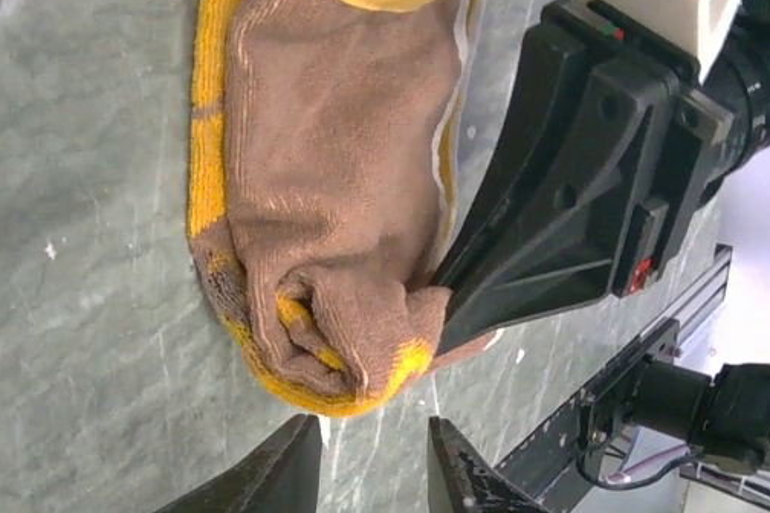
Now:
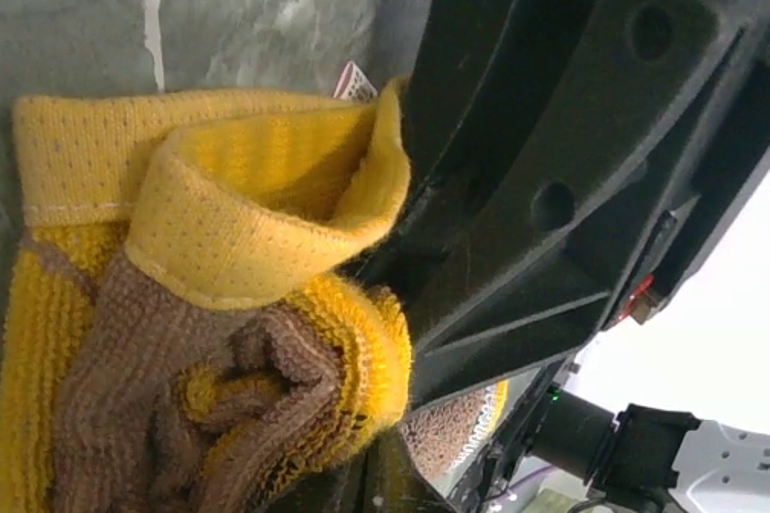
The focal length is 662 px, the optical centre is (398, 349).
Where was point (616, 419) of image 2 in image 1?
[713, 380]
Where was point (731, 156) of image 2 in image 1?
moved
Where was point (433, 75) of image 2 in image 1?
moved
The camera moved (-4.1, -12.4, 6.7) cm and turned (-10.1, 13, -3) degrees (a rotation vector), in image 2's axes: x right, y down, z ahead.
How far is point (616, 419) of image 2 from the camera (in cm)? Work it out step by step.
Match in image 1: (713, 380)
Lens distortion: small
Without the rotation = (713, 380) rotated by (10.1, -13, 3) degrees = (546, 276)
Shift in y = 276 - 419 = -143 px
Pixels from centre = 276 - 349 = -73 px
Depth = (focal length * move down - pixels from centre * move ahead) / shift = (662 * (-12.4) - (-73) * 6.7) / (-143) = (-8208.8 - (-489.1)) / (-143) = -7719.7 / (-143) = 54.0 cm
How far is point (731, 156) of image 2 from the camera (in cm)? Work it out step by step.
Match in image 1: it moved, so can't triangulate
Estimated depth: about 13.2 cm
